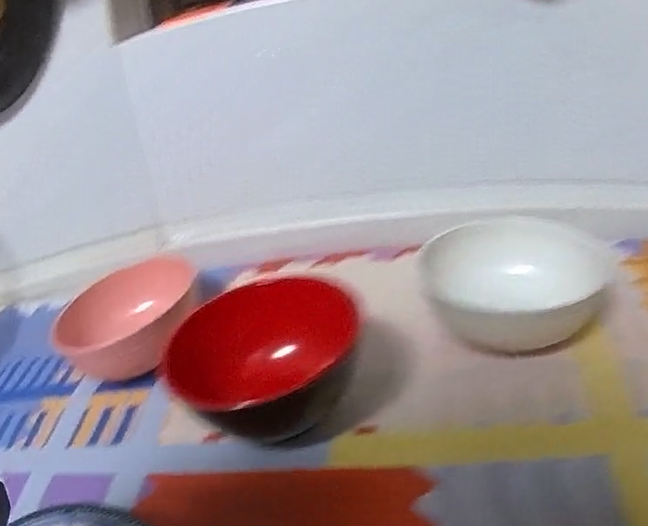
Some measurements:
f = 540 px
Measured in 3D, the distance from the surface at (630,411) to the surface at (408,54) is 32 centimetres.
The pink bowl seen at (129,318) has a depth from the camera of 46 centimetres.
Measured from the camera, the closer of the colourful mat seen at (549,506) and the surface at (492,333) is the colourful mat seen at (549,506).
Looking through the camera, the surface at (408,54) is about 41 centimetres away.
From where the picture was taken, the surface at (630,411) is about 27 centimetres away.
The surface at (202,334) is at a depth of 34 centimetres.
